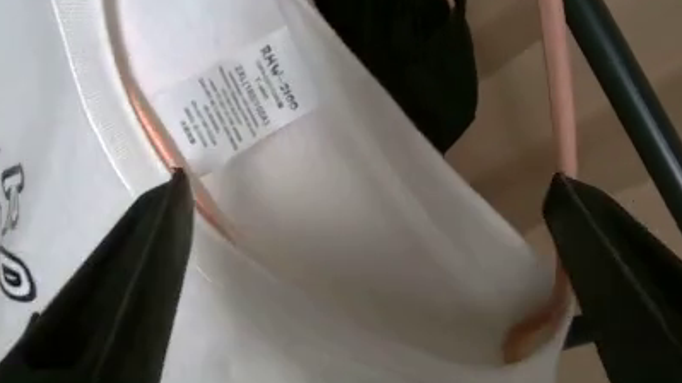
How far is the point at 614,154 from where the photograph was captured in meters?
0.64

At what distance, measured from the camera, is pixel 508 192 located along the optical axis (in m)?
0.76

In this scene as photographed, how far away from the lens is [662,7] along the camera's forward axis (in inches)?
22.08

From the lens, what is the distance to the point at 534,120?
69.6 centimetres

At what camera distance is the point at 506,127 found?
727 millimetres
